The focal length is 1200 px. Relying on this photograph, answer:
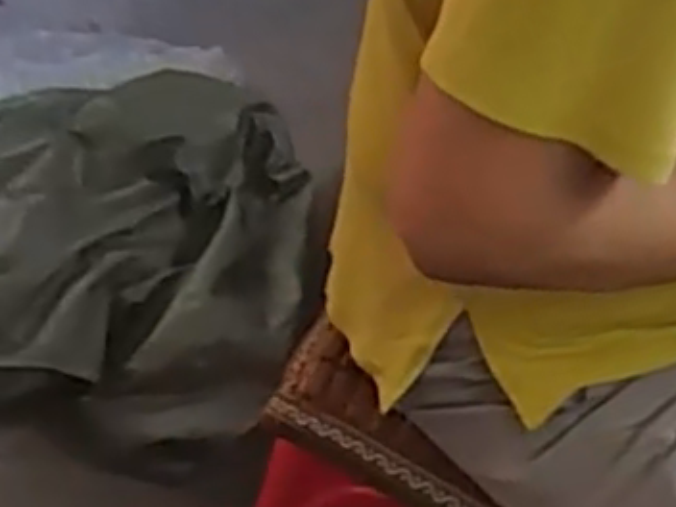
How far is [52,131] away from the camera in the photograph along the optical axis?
146.3cm

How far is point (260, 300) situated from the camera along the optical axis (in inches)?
54.95

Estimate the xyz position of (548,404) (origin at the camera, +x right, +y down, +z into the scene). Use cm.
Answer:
(11.9, 8.5, 68.5)

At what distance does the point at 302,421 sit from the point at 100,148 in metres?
0.792

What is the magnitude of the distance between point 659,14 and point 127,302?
100.3cm

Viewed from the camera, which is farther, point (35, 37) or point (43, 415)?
point (35, 37)

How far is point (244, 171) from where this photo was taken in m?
1.570

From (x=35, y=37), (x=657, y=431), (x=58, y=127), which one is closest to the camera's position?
(x=657, y=431)

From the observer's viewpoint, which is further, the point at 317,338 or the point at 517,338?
the point at 317,338

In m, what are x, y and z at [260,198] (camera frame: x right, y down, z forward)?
(-0.101, -0.071, 1.567)

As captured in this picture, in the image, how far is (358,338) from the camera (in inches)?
30.45

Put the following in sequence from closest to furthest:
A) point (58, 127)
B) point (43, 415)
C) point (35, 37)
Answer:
point (43, 415)
point (58, 127)
point (35, 37)

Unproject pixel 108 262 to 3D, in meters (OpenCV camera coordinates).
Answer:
(-0.257, 0.010, 1.343)

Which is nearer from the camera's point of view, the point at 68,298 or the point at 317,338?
the point at 317,338

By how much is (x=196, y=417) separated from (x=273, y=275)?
193mm

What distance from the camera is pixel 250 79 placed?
1711 millimetres

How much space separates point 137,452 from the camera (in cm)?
132.9

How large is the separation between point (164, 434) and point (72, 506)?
13.7 cm

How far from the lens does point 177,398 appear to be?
52.79 inches

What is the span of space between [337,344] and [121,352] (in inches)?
23.99

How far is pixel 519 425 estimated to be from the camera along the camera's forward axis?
69.5cm

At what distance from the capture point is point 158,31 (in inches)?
75.42

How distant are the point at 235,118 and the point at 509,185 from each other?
3.435 feet
